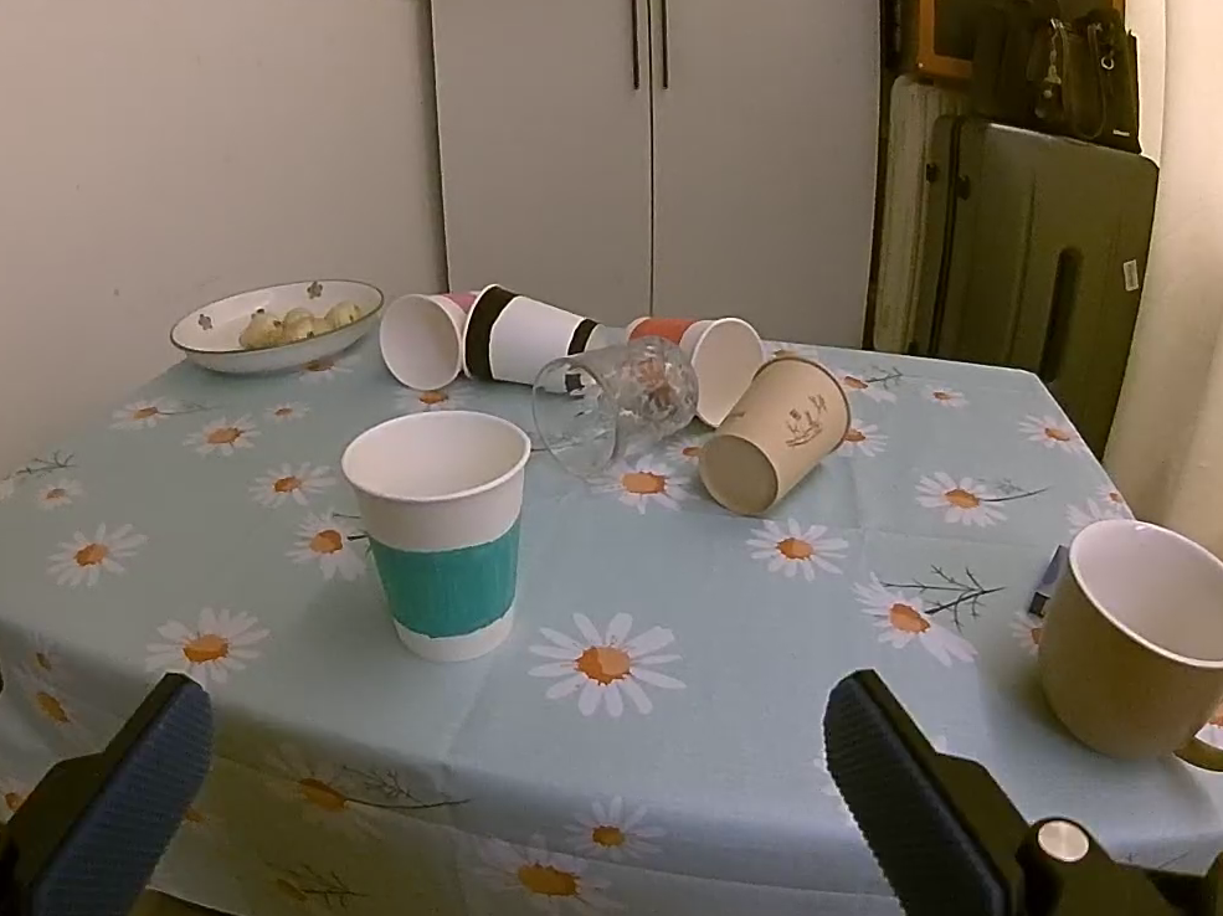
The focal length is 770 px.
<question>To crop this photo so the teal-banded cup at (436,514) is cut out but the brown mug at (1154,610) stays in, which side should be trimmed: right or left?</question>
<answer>left</answer>
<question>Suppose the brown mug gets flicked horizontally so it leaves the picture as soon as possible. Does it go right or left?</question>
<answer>right</answer>
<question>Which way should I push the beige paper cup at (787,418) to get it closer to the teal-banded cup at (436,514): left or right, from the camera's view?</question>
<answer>left</answer>
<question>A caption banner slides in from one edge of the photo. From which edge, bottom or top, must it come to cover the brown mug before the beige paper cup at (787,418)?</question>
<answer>bottom</answer>
